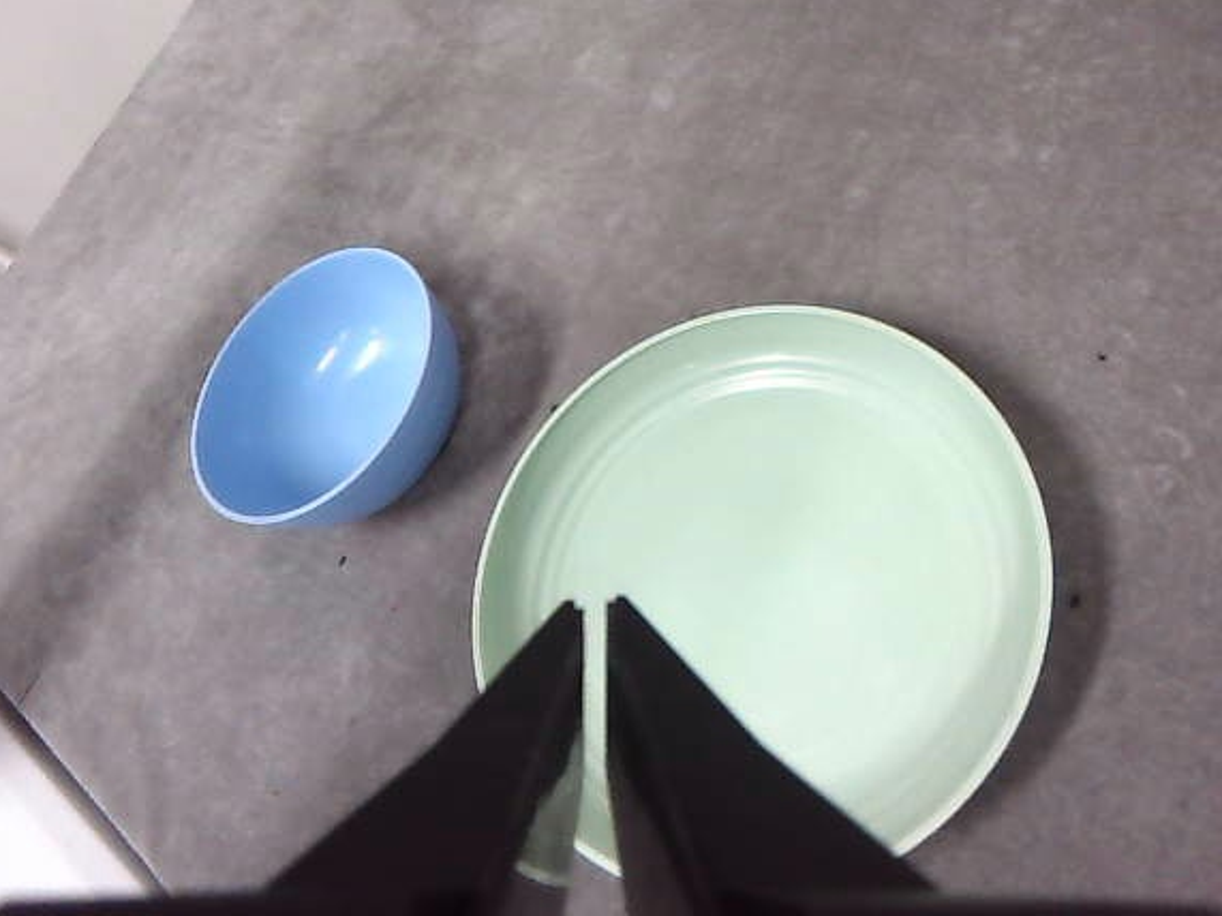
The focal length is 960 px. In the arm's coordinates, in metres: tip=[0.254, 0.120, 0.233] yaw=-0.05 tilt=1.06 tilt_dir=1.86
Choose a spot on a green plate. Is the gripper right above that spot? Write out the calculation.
Green plate: pixel (790, 478)
Going straight down, the gripper lands at: (971, 866)
Error right in the image: about -0.032 m
Error up in the image: about 0.127 m
Image right, in the arm's axes = (cos(yaw), sin(yaw)) = (cos(-0.05), sin(-0.05)) = (0.999, -0.050)
Image up, in the arm's axes = (-sin(yaw), cos(yaw)) = (0.050, 0.999)
Move = error right * image right + error up * image up = -0.032 * (0.999, -0.050) + 0.127 * (0.050, 0.999) = (-0.026, 0.128) m
Target = tip + move = (0.254, 0.120) + (-0.026, 0.128) = (0.228, 0.248) m
Distance to move = sqrt((-0.026)^2 + 0.128^2) = 0.131 m
Lined up (within 0.02 m)? 0.131 >= 0.02, so no
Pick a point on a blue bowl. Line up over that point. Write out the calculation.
Blue bowl: pixel (328, 401)
Going straight down, the gripper lands at: (971, 866)
Error right in the image: about -0.260 m
Error up in the image: about 0.227 m
Image right, in the arm's axes = (cos(yaw), sin(yaw)) = (cos(-0.05), sin(-0.05)) = (0.999, -0.050)
Image up, in the arm's axes = (-sin(yaw), cos(yaw)) = (0.050, 0.999)
Move = error right * image right + error up * image up = -0.260 * (0.999, -0.050) + 0.227 * (0.050, 0.999) = (-0.248, 0.240) m
Target = tip + move = (0.254, 0.120) + (-0.248, 0.240) = (0.006, 0.360) m
Distance to move = sqrt((-0.248)^2 + 0.240^2) = 0.345 m
Lined up to begin with (within 0.02 m)? 0.345 >= 0.02, so no
